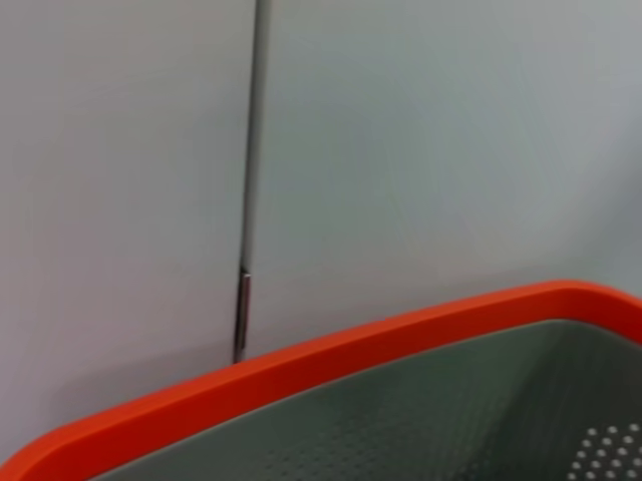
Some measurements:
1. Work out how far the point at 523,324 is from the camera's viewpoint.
358 mm
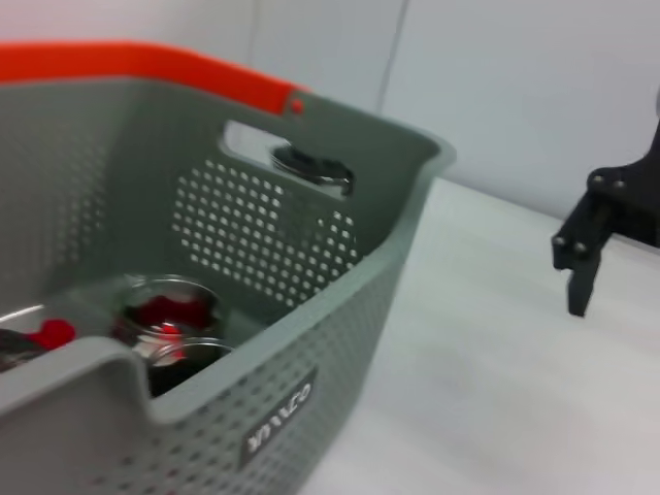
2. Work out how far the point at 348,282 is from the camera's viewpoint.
270 mm
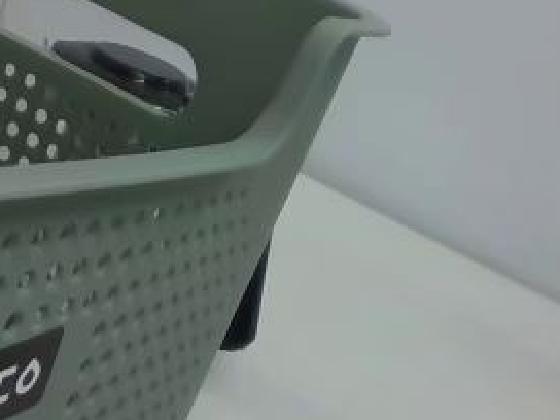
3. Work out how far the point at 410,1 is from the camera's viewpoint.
947 mm
